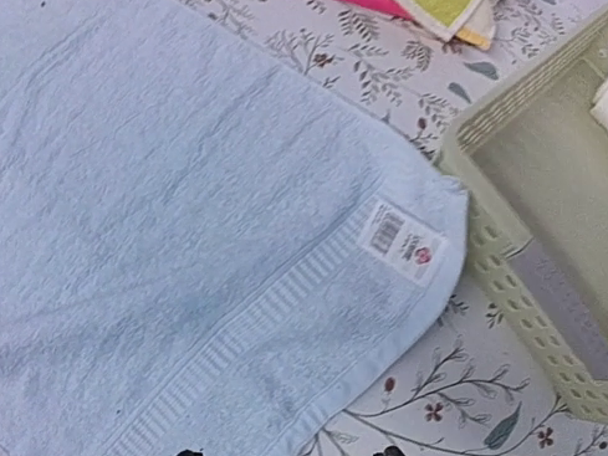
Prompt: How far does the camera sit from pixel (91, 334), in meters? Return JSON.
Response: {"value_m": 0.220}

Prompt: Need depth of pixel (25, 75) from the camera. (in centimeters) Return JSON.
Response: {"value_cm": 27.3}

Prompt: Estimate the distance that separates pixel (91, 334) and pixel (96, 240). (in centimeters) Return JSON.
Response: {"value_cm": 5.8}

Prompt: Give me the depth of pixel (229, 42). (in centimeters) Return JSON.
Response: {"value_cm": 29.2}

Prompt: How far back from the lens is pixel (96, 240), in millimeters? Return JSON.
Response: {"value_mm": 238}

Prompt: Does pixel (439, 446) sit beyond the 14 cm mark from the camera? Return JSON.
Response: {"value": true}

